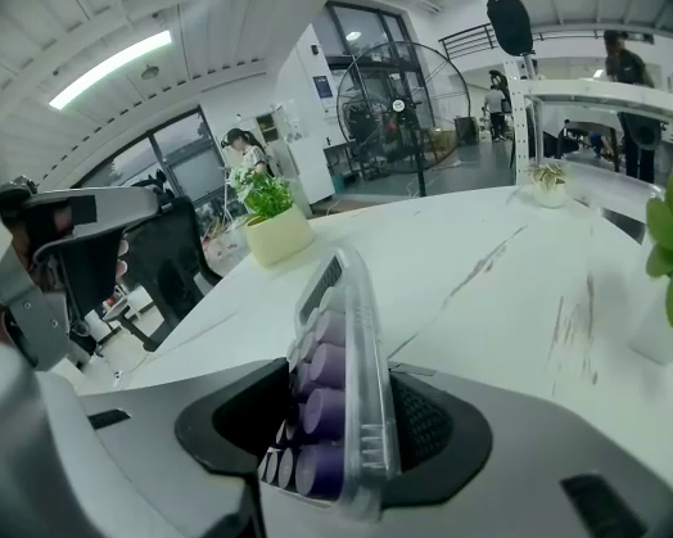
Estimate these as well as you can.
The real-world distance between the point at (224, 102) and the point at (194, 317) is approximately 12.0 ft.
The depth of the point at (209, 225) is 9.2 ft.
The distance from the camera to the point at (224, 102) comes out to 7.2 ft.
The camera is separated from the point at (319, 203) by 10.7 ft.
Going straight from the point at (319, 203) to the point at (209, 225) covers 6.2 ft.
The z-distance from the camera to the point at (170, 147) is 7.3 ft.
